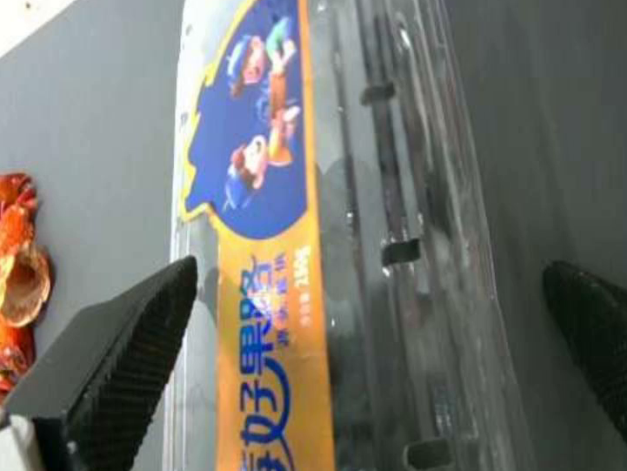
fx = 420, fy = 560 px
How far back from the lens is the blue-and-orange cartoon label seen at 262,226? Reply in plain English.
Looks like 126 millimeters.
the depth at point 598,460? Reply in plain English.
Approximately 105 millimeters.
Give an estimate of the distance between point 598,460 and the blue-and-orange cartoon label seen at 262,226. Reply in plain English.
Roughly 102 millimeters in a straight line.
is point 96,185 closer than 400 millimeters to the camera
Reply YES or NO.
YES
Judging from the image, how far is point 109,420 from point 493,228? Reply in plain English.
Around 114 millimeters.
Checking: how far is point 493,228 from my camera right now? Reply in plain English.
Close to 134 millimeters.
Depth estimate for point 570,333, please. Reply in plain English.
That's 104 millimeters.
